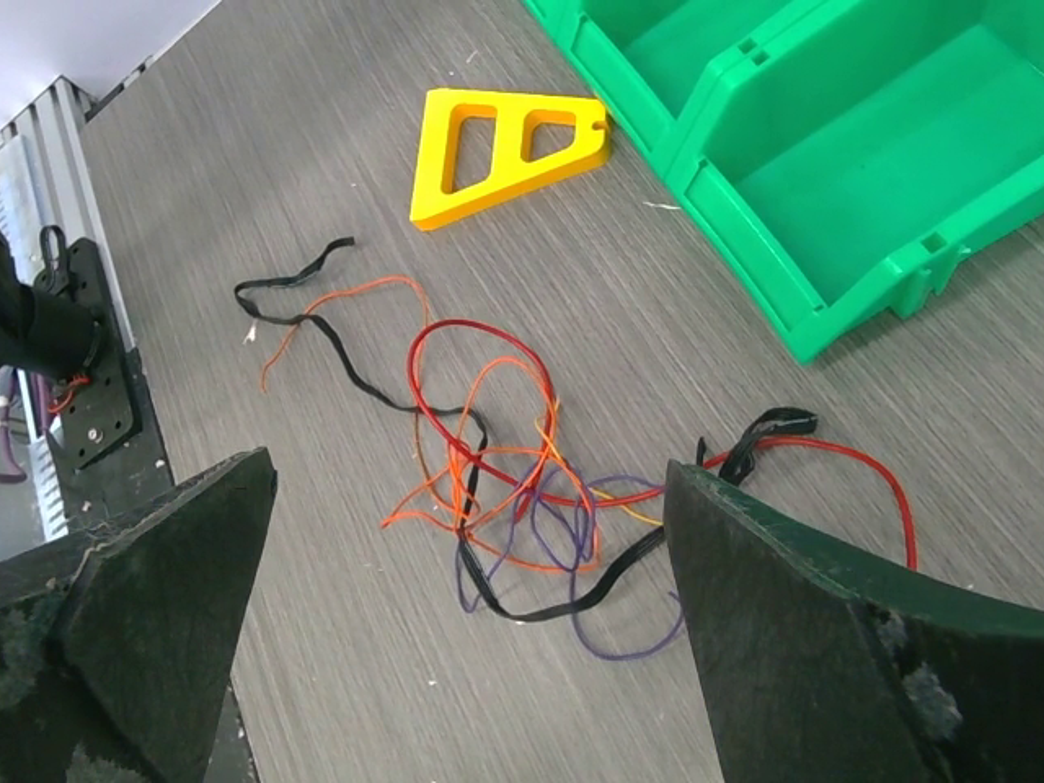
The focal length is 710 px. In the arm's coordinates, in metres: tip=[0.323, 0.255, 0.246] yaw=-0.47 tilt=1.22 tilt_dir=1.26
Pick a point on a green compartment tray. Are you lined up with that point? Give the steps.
Green compartment tray: at (862, 131)
Going straight down, the gripper lands at: (651, 558)
Error right in the image ≈ 0.123 m
Error up in the image ≈ 0.209 m
Image right, in the arm's axes = (cos(yaw), sin(yaw)) = (cos(-0.47), sin(-0.47)) = (0.892, -0.453)
Image up, in the arm's axes = (-sin(yaw), cos(yaw)) = (0.453, 0.892)
Move = error right * image right + error up * image up = 0.123 * (0.892, -0.453) + 0.209 * (0.453, 0.892) = (0.204, 0.131) m
New position = tip + move = (0.323, 0.255) + (0.204, 0.131) = (0.527, 0.386) m
Distance to move = sqrt(0.204^2 + 0.131^2) = 0.242 m
Lined up (within 0.02 m)? 0.242 >= 0.02, so no
